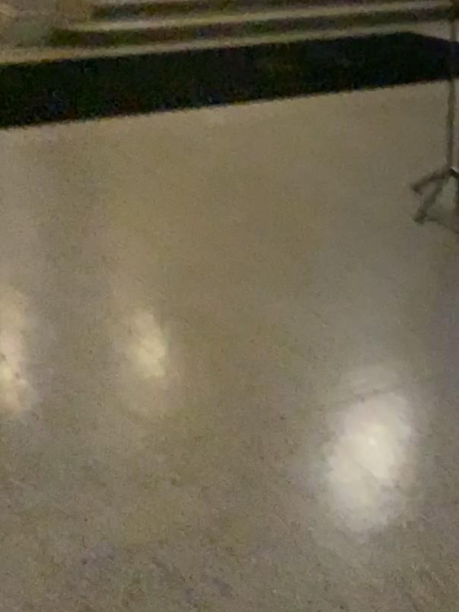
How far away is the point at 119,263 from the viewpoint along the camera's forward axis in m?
4.68

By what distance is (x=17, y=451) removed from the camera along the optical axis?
3295 millimetres

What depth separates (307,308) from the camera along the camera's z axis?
13.8 feet

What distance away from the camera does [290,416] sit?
3441 mm

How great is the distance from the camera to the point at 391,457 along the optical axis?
3.21 metres

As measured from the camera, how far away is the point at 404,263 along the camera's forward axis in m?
4.59

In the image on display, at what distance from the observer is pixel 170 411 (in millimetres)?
3496
